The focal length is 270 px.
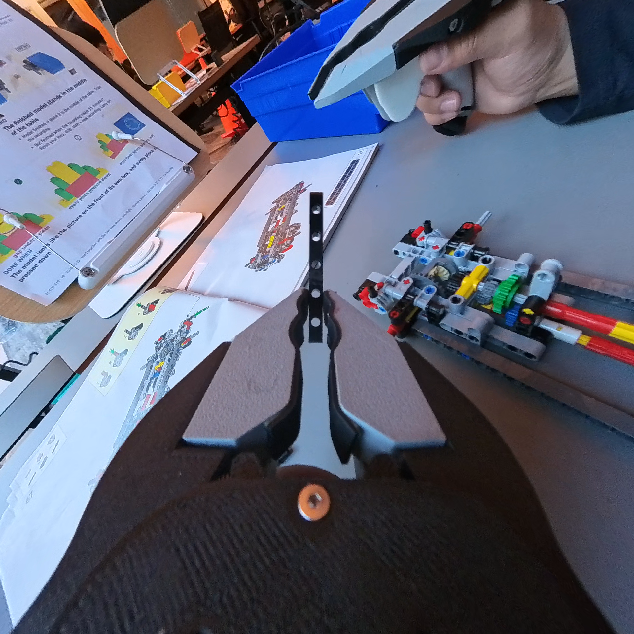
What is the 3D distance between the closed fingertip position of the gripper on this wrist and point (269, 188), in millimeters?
303

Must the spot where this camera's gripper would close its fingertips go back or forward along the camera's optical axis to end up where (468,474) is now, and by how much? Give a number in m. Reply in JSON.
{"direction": "back", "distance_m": 0.094}

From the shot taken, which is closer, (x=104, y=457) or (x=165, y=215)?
(x=104, y=457)

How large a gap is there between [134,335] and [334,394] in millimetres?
286

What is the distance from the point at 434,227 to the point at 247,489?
0.752 ft

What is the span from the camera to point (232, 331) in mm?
232

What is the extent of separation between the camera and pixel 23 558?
0.20 metres

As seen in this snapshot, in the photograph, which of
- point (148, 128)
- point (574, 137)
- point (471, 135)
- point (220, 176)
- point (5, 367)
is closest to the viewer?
point (574, 137)

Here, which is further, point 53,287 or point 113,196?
point 113,196

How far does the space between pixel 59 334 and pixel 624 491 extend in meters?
0.64

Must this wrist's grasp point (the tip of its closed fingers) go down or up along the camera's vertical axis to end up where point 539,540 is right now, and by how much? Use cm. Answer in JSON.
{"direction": "down", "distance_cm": 5.6}

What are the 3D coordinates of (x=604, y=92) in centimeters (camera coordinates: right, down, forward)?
(21.9, -17.0, 20.2)

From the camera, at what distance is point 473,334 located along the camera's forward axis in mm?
141

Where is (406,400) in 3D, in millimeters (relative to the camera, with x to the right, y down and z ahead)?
(25, 23, 74)

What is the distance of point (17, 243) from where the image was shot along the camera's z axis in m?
0.28

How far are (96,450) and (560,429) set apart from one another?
0.33 m

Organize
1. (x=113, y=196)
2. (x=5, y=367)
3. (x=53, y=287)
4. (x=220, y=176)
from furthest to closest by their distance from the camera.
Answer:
(x=5, y=367), (x=220, y=176), (x=113, y=196), (x=53, y=287)

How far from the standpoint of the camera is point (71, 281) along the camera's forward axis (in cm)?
29.7

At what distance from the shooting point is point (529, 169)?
211 millimetres

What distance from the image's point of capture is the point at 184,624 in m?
0.04

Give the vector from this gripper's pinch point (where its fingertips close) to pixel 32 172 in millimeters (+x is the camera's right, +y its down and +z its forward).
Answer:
(-318, -147, 146)

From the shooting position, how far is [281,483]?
0.173 feet

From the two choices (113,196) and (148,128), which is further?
(148,128)

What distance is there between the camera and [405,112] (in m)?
0.22

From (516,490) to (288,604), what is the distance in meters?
0.05

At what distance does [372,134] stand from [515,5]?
190mm

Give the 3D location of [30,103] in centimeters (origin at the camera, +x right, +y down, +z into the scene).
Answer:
(-33.1, -24.7, 30.7)
